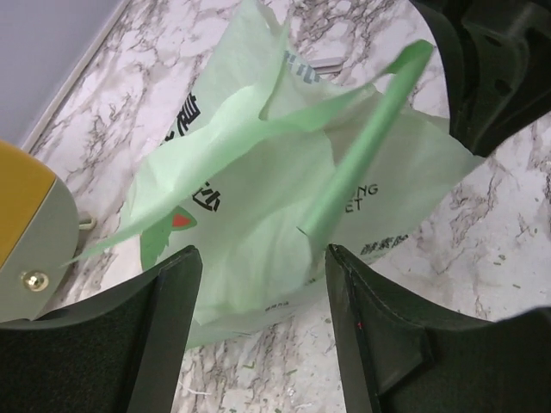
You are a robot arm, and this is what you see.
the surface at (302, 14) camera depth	48.8 cm
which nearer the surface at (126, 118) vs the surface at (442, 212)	the surface at (442, 212)
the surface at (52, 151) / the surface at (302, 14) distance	42.6 cm
